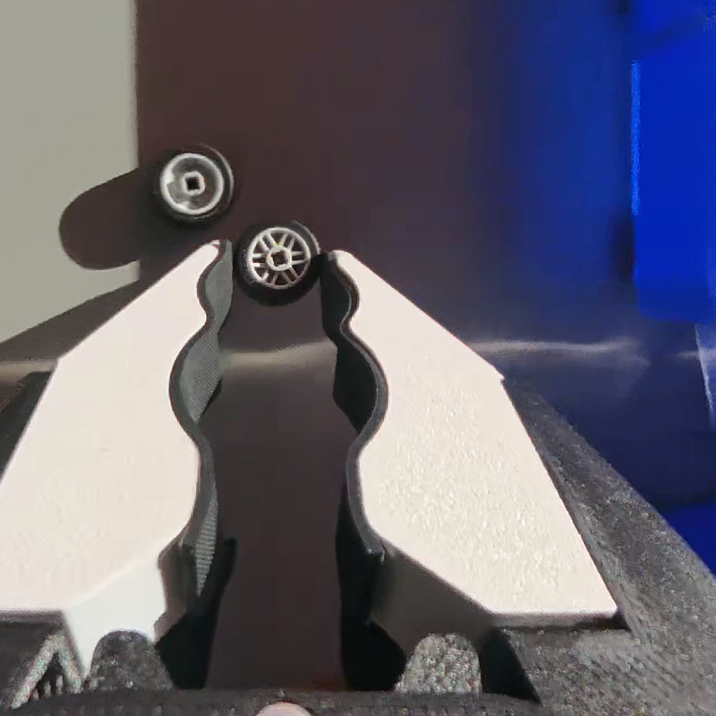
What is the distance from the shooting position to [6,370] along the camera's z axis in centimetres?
14.6

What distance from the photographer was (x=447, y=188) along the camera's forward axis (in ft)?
0.573

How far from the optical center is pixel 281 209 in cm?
16.2

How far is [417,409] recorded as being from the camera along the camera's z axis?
92 millimetres

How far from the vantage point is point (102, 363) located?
0.093 metres

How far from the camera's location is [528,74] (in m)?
0.178

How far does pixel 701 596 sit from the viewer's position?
0.074 meters

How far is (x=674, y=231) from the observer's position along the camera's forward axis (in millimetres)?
152
